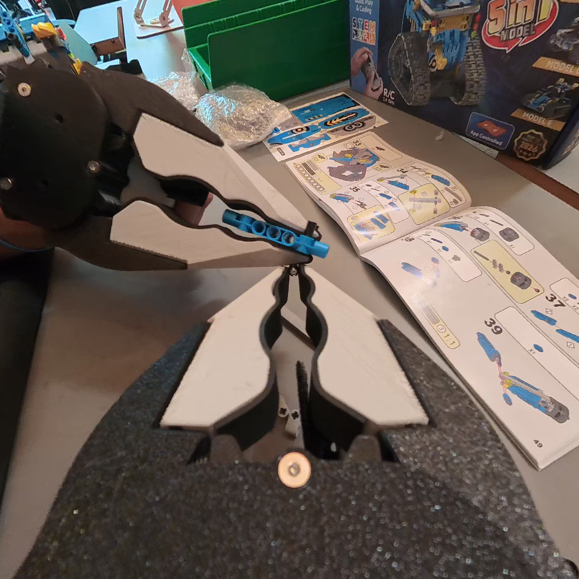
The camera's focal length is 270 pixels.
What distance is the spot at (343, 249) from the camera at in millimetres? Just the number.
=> 263
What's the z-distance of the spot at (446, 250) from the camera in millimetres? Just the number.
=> 227
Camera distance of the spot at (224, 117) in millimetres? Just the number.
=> 365
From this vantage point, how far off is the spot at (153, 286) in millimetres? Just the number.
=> 267
